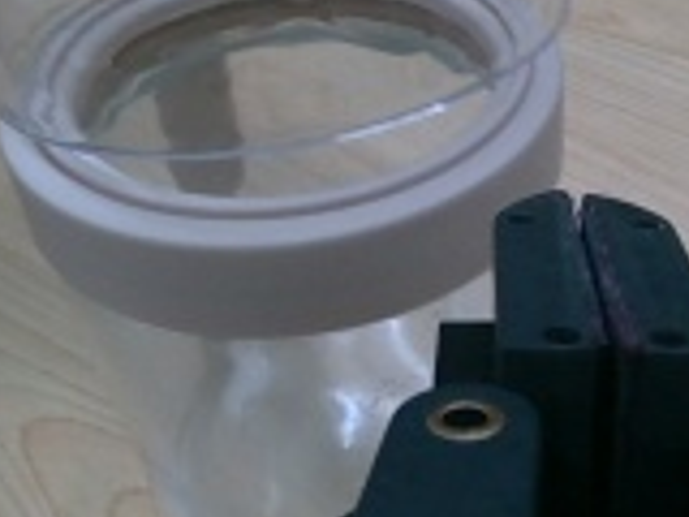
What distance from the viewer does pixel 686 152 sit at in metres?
0.256

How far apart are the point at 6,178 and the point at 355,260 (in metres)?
0.188

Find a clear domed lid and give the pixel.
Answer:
(273,114)

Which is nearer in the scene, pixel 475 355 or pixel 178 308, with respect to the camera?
pixel 475 355

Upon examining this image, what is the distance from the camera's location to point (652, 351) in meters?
0.073

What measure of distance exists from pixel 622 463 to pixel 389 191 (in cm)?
5.0

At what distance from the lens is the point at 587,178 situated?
252 millimetres

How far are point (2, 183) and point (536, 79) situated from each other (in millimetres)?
188

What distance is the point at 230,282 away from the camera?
117 millimetres

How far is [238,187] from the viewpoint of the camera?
0.116 m

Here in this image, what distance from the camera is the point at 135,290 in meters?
0.125

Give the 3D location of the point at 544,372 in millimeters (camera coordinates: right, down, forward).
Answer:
(17, 9, 76)

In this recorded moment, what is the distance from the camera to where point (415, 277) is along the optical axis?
120 mm

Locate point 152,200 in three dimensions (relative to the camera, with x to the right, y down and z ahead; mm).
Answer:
(-22, -7, 118)

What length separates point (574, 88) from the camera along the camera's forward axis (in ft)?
0.932

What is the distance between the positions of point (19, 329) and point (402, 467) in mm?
184
